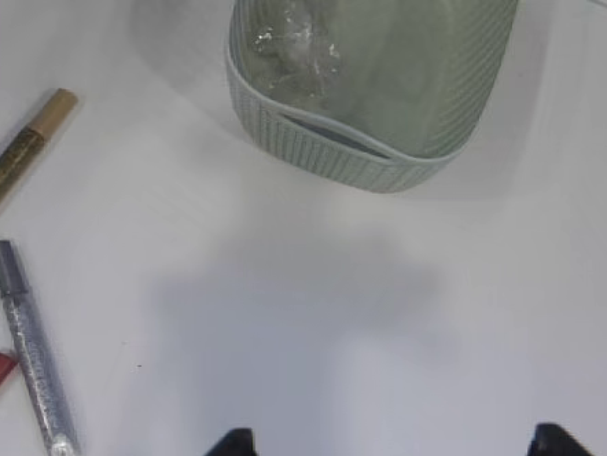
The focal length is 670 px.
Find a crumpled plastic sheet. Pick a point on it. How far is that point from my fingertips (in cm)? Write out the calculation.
Where the fingertips would meet: at (390, 445), depth ≈ 12.1 cm
Crumpled plastic sheet: at (291, 41), depth ≈ 42.5 cm
Forward = object depth − fingertip depth = 42.5 − 12.1 = 30.4 cm
Right of the fingertips ≈ -6.5 cm
Down from the fingertips ≈ -19.0 cm
Total distance = √(forward² + right² + down²) = √(30.4² + (-6.5)² + (-19.0)²) = 36.4 cm
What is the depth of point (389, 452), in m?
0.43
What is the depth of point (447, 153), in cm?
42.0
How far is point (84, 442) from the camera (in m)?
0.38
